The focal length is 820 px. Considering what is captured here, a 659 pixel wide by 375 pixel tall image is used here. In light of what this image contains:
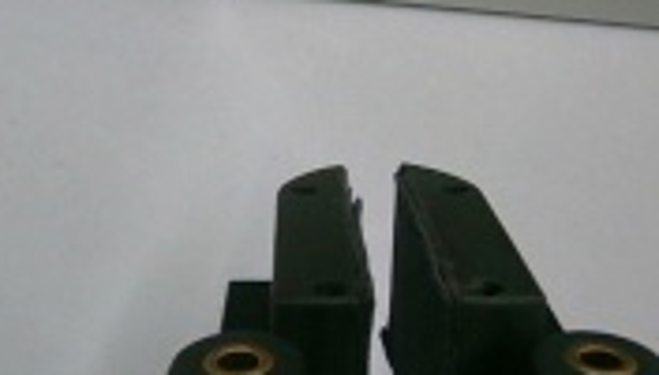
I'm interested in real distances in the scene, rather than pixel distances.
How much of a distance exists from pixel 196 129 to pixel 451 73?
2.39 inches

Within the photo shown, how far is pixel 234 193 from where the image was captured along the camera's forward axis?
0.16 m

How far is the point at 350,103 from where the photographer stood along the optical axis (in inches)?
6.99

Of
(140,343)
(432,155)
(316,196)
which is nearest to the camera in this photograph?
(316,196)

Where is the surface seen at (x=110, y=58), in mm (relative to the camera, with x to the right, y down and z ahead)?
(-45, -26, 171)

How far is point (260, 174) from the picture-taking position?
16.2 centimetres

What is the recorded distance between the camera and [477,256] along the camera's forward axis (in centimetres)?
9.0

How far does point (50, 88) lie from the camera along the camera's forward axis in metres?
0.16

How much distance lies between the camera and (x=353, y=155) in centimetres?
16.9

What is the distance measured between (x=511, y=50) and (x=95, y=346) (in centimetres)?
11.9

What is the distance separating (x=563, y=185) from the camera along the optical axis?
176mm

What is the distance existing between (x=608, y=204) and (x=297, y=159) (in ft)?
0.22

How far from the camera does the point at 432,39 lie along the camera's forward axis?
0.19m

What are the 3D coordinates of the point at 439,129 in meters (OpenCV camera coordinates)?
(0.024, -0.012, 0.178)

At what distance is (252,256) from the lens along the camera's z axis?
15.1 cm

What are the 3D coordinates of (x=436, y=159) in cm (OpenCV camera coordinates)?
(2.2, -0.6, 17.3)

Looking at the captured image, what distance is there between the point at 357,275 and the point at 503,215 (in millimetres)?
89

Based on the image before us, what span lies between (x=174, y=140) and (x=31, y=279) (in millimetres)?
40

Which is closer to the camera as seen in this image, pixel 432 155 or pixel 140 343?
pixel 140 343

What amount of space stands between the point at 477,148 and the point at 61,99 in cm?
8.6

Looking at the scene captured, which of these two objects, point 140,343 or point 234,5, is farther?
point 234,5

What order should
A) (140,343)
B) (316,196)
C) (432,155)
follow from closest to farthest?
1. (316,196)
2. (140,343)
3. (432,155)

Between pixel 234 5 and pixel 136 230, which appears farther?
pixel 234 5
